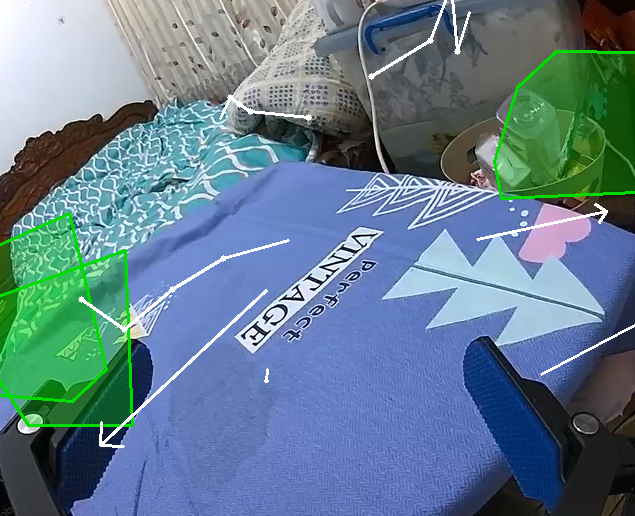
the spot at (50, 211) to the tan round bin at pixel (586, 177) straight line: 223 centimetres
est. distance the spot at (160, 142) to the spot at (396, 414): 203 centimetres
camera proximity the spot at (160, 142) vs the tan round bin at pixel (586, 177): the tan round bin at pixel (586, 177)
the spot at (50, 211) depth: 171 centimetres
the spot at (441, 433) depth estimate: 19 centimetres
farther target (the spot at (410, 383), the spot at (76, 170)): the spot at (76, 170)
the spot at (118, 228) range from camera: 105 centimetres
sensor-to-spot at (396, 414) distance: 21 centimetres
